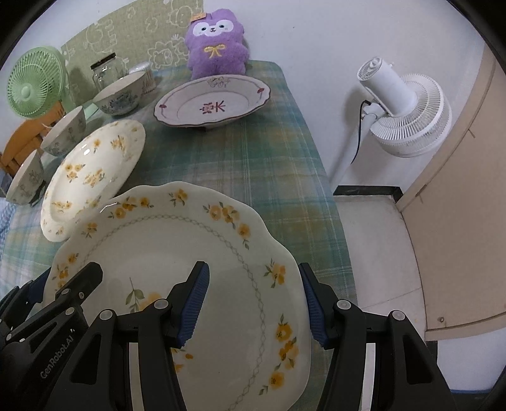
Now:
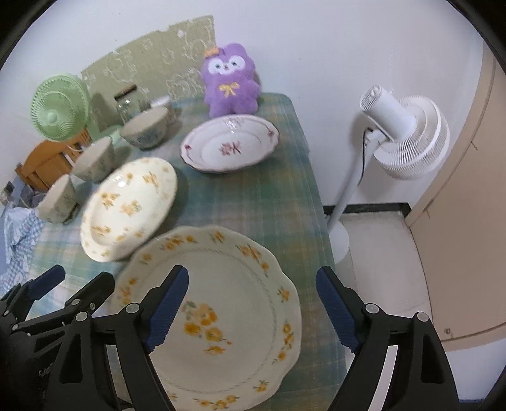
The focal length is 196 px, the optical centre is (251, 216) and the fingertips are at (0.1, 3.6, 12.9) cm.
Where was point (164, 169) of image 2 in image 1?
[134, 129]
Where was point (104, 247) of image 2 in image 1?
[61, 224]
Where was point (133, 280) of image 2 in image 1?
[72, 258]
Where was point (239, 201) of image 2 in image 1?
[220, 160]
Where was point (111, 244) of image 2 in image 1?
[70, 220]
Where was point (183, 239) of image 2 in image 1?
[136, 203]
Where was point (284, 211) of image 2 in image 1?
[278, 172]
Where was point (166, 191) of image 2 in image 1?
[131, 151]
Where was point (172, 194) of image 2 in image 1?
[137, 154]
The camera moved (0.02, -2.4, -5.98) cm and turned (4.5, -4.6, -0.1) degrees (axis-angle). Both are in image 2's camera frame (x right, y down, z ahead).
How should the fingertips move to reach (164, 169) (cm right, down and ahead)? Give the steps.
Same point in image 1: (134, 129)
Lens distortion: too large to triangulate
Depth ≈ 28.7 cm
Right of the camera ≈ -14.0 cm
Down from the camera ≈ -7.6 cm
Offset = (right, down, depth) - fingertips = (-14.0, -7.6, 28.7) - (0.1, 3.6, 12.9) = (-14.1, -11.2, 15.8) cm
Would the fingertips close on that exact spot? no
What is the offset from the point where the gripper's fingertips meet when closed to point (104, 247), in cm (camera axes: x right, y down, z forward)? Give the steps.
Same point in image 1: (61, 224)
Lens distortion: too large to triangulate
Depth ≈ 21.9 cm
Right of the camera ≈ -21.2 cm
Down from the camera ≈ 4.4 cm
Offset = (right, down, depth) - fingertips = (-21.2, 4.4, 21.9) - (0.1, 3.6, 12.9) = (-21.3, 0.8, 9.0) cm
Would the fingertips close on that exact spot? no
